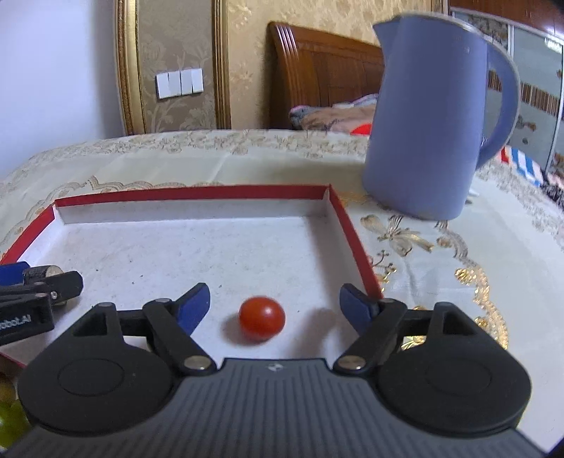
Does the cherry tomato surpass 1cm in width? True or false?
=> true
Tell me the distance from the viewpoint to the cherry tomato.
=> 12.7cm
